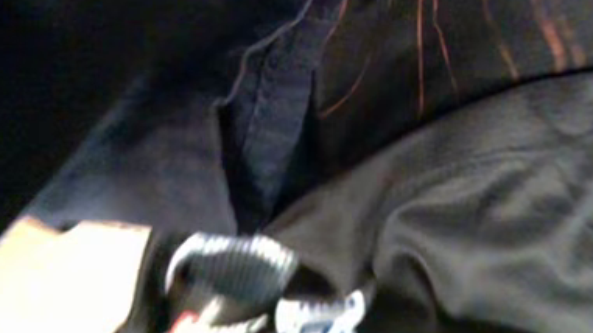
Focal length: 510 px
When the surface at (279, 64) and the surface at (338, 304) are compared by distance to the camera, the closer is the surface at (279, 64).
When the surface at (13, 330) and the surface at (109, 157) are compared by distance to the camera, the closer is the surface at (109, 157).
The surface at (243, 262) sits 15.0 centimetres from the camera.
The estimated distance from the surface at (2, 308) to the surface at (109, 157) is 9.7 centimetres.
